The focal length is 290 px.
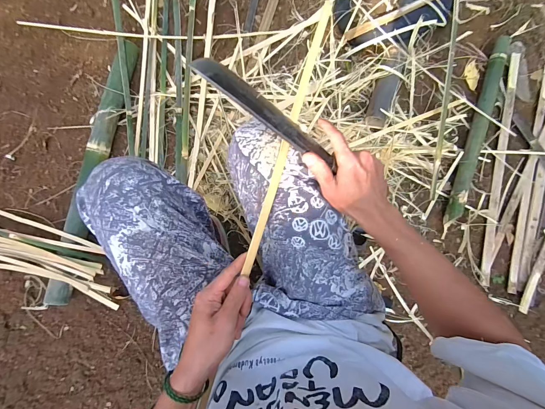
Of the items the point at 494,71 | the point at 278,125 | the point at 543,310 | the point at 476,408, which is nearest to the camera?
the point at 476,408

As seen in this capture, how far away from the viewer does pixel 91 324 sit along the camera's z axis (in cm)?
77.2

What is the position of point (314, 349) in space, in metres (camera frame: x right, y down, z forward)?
(0.061, 0.208, 0.412)

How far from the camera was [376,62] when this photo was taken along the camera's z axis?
32.40 inches

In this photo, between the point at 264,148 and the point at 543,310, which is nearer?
the point at 264,148

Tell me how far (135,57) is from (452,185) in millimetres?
1000

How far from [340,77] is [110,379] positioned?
1055 mm

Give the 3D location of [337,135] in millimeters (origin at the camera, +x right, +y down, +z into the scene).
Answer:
(90, -95, 391)

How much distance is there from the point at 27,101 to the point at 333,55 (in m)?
0.941

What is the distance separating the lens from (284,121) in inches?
14.56

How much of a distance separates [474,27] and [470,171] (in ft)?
1.628

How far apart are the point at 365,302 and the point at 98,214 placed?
406 mm

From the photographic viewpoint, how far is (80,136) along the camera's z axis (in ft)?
2.810

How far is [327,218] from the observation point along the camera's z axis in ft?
1.400

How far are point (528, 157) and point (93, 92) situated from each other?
131.3 centimetres

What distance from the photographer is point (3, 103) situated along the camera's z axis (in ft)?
2.892

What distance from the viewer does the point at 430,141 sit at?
83.4 cm

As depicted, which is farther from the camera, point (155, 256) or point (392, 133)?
point (392, 133)

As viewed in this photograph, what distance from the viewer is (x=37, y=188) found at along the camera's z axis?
827mm

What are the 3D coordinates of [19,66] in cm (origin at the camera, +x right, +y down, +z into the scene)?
(-78.4, -43.0, 89.5)

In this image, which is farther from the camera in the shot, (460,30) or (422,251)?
(460,30)

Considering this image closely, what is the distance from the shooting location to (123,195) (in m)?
0.355

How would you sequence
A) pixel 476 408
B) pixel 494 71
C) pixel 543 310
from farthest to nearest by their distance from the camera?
1. pixel 494 71
2. pixel 543 310
3. pixel 476 408
